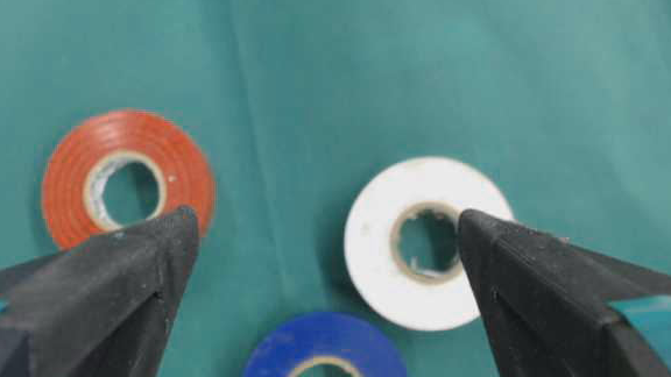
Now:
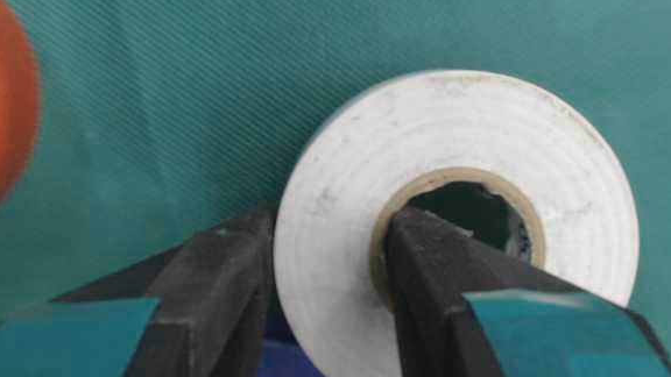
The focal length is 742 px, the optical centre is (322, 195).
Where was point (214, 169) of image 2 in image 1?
[302, 237]
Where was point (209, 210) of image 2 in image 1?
[298, 258]
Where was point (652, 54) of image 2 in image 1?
[528, 181]
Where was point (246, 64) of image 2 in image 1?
[320, 184]
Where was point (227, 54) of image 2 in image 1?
[311, 178]
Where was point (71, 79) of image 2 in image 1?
[231, 190]
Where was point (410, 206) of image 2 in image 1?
moved
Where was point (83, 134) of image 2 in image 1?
[235, 218]
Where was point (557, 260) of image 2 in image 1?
hidden
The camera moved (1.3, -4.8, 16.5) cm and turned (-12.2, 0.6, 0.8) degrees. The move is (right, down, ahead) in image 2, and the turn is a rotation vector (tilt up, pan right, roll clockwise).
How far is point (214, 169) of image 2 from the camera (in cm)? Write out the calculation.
Same point in image 1: (302, 237)
Lens distortion: small
Corrected for the turn = (302, 237) rotated by (12.2, -0.6, -0.8) degrees = (293, 78)
Parallax in y = 78 - 169 = -91 px
Pixels from centre = 78 - 195 = -117 px
Depth = (focal length * move down - pixels from centre * move ahead) / parallax = (742 * (-4.8) - (-117) * 16.5) / (-91) = (-3561.6 - (-1930.5)) / (-91) = -1631.1 / (-91) = 17.9 cm
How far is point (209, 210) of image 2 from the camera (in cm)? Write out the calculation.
Same point in image 1: (298, 258)
Lens distortion: small
Corrected for the turn = (298, 258) rotated by (12.2, -0.6, -0.8) degrees = (290, 100)
Parallax in y = 100 - 210 = -110 px
Pixels from centre = 100 - 195 = -95 px
Depth = (focal length * move down - pixels from centre * move ahead) / parallax = (742 * (-4.8) - (-95) * 16.5) / (-110) = (-3561.6 - (-1567.5)) / (-110) = -1994.1 / (-110) = 18.1 cm
